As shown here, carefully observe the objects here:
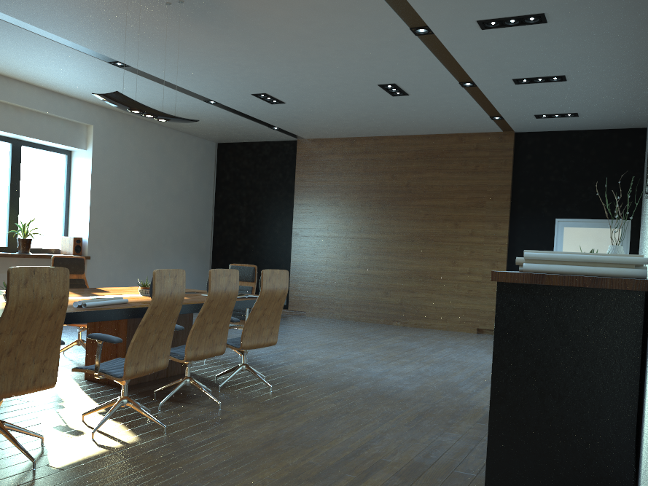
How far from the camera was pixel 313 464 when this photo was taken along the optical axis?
385 cm

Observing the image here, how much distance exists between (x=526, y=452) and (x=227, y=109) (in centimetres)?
901

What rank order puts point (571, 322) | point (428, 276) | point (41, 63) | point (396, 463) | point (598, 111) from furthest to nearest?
point (428, 276) → point (598, 111) → point (41, 63) → point (396, 463) → point (571, 322)

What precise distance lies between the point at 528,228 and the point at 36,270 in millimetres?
9771

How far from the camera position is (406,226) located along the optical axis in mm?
12606

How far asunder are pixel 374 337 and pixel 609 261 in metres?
7.25

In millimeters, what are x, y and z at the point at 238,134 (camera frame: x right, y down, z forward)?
(-1776, -2253, 13511)

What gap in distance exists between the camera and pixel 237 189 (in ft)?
47.3

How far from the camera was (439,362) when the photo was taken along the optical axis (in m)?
8.18

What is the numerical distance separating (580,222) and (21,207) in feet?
31.2

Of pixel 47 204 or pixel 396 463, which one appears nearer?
pixel 396 463

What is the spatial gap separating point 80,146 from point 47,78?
1.74 m

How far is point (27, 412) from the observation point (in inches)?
184

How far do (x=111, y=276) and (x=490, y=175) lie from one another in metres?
7.21

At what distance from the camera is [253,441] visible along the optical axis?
4.27 metres

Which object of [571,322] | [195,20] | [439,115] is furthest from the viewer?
[439,115]

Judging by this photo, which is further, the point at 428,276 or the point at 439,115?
the point at 428,276

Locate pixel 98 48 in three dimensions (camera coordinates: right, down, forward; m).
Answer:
(-2.82, -2.43, 8.14)

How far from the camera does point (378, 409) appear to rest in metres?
5.41

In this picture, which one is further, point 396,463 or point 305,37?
point 305,37

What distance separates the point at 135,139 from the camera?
12314 millimetres

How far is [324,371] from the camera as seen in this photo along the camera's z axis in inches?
277

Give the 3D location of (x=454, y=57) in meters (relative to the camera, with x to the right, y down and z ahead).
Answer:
(1.55, -2.20, 7.81)
